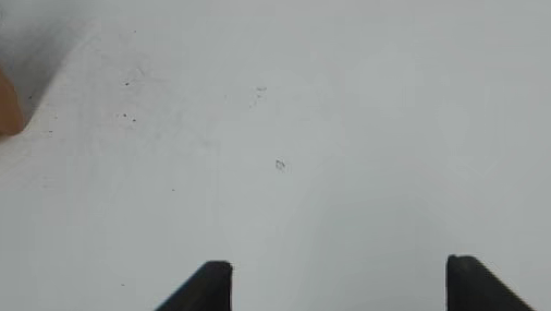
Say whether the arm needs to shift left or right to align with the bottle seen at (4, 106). left
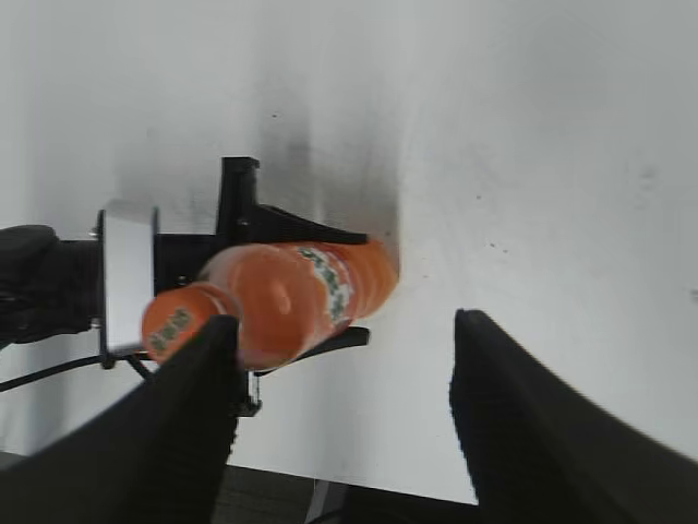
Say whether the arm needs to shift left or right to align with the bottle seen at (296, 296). left
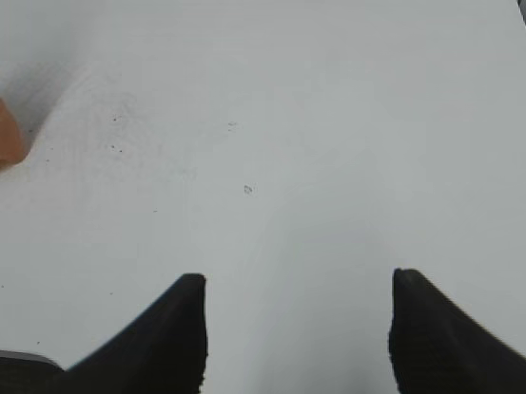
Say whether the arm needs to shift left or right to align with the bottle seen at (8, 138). left
